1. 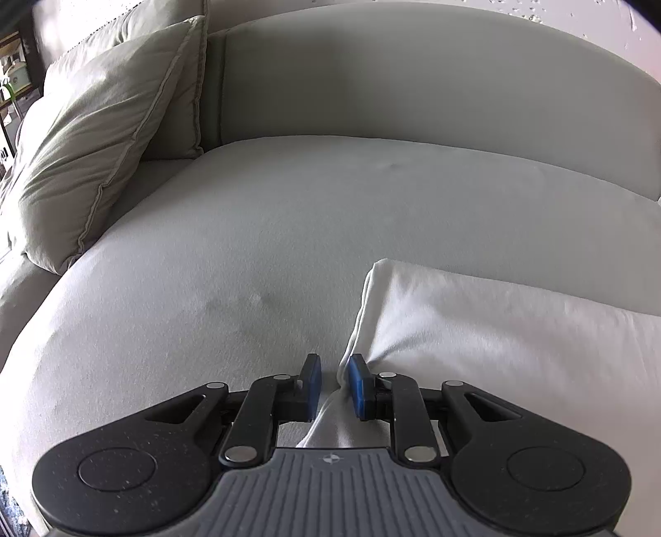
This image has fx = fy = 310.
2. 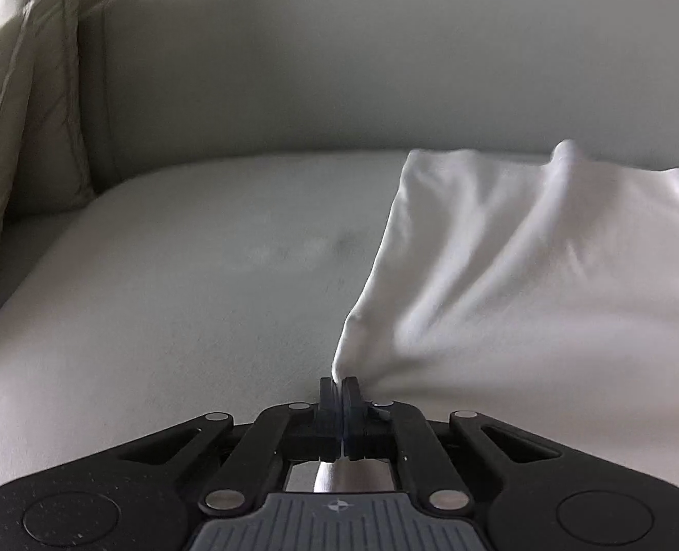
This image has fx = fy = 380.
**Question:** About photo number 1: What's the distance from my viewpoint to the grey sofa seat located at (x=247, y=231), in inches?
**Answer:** The grey sofa seat located at (x=247, y=231) sits about 11.1 inches away.

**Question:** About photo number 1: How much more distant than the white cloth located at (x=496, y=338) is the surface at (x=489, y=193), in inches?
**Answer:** The surface at (x=489, y=193) is 5.9 inches farther back.

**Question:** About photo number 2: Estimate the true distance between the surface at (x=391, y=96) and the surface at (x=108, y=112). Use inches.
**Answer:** About 14.8 inches apart.

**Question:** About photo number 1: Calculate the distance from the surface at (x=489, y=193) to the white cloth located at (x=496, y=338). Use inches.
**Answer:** Approximately 8.7 inches.

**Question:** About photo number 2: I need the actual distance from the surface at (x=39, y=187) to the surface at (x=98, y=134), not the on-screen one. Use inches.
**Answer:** Roughly 4.4 inches in a straight line.

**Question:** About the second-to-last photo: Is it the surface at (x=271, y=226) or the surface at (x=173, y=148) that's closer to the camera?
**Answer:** It's the surface at (x=271, y=226).

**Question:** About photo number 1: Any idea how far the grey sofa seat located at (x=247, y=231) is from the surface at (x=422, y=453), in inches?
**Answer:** Approximately 10.3 inches.

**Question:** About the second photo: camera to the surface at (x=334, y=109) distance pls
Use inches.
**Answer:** I'd estimate 12.0 inches.

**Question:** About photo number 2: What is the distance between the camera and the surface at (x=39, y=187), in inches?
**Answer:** About 15.7 inches from the camera.

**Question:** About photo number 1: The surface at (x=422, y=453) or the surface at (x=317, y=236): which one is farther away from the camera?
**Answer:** The surface at (x=317, y=236) is deeper.

